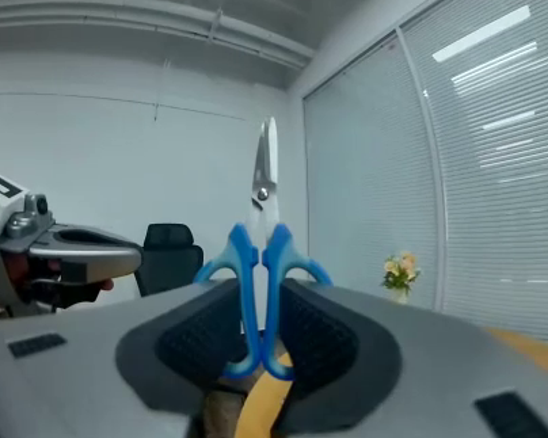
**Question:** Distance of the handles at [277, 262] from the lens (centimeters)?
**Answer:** About 11.3 centimeters from the camera.

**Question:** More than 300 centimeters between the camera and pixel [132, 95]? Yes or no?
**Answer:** No.

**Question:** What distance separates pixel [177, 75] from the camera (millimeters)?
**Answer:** 1426 millimeters.

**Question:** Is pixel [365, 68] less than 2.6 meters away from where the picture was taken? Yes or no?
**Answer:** Yes.

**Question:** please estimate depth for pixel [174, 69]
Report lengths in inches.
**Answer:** That's 55.6 inches.

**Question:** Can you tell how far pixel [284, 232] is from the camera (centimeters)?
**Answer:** Looks like 11.8 centimeters.

